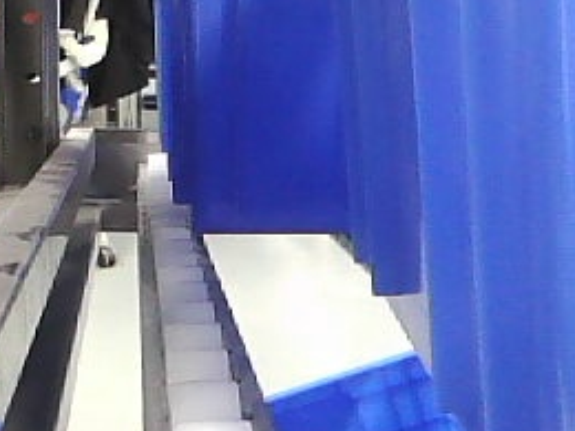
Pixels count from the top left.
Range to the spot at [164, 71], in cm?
About 66.6 centimetres.
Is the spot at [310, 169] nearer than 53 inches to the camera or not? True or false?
True.
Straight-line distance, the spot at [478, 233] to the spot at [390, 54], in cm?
About 16.3 centimetres.
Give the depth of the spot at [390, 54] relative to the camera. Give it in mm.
About 394 millimetres.
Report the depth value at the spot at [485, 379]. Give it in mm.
About 254 millimetres.
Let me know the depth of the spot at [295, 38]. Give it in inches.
About 25.0 inches.
